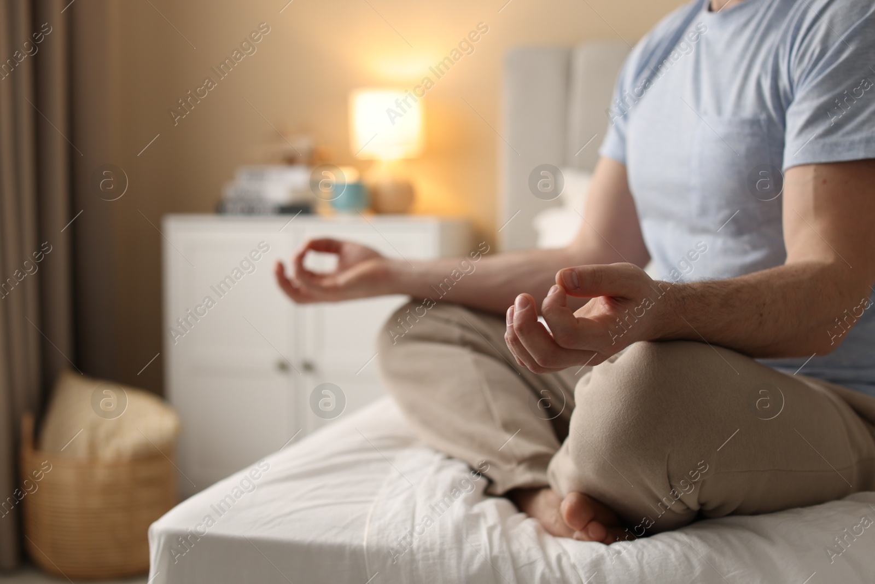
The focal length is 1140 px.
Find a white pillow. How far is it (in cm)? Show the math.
Pixel: (111, 421)
Opposite edges: (46, 414), (179, 428)
Apparent size = √((179 - 46)² + (428 - 414)²) = 134 px
Actual size ≈ 33.8 cm
Distance from the camera = focal length · actual size / apparent size = 1140 · 33.8 / 134 = 287.6 cm
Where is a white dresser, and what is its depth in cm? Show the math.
Pixel: (269, 333)
Opposite edges: (180, 487), (385, 217)
Apparent size = √((385 - 180)² + (487 - 217)²) = 339 px
Actual size ≈ 96.0 cm
Distance from the camera = focal length · actual size / apparent size = 1140 · 96.0 / 339 = 322.8 cm
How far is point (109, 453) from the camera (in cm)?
280.5
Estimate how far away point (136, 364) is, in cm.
385.3
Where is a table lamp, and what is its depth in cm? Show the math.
Pixel: (386, 142)
Opposite edges: (381, 89), (392, 212)
Apparent size = √((392 - 381)² + (212 - 89)²) = 123 px
Actual size ≈ 36.6 cm
Distance from the camera = focal length · actual size / apparent size = 1140 · 36.6 / 123 = 339.2 cm
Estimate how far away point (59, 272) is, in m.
3.12
